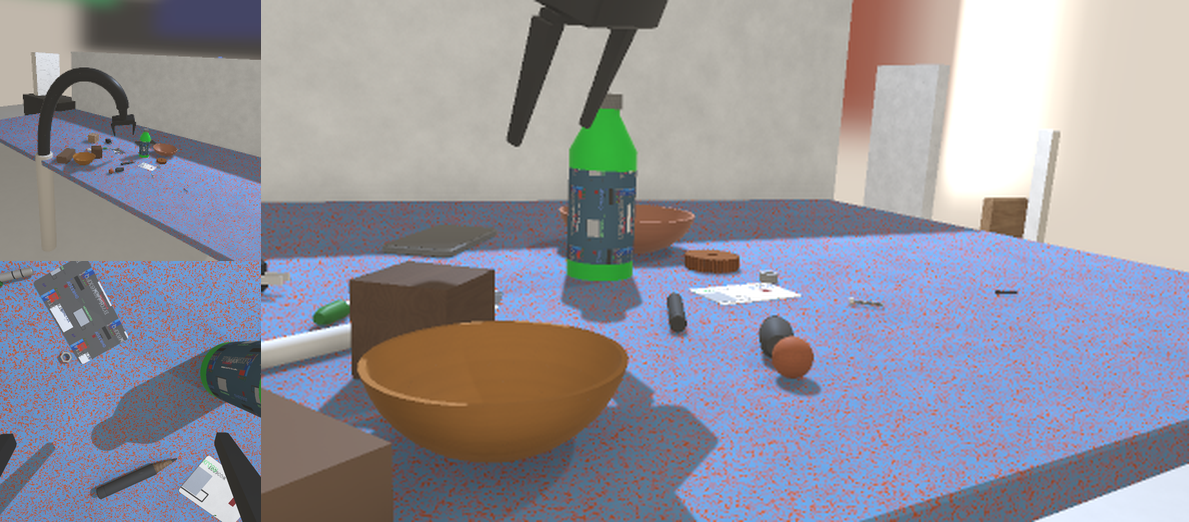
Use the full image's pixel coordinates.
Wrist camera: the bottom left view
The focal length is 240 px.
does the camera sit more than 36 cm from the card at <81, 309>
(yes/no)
no

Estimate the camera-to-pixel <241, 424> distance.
26.6 cm

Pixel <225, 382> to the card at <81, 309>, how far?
14.6 cm

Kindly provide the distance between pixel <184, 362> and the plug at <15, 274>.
17.5 cm

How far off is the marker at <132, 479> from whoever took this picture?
25.2 cm

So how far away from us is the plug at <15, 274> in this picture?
20.8 cm

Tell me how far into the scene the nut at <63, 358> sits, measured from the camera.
23.0 cm

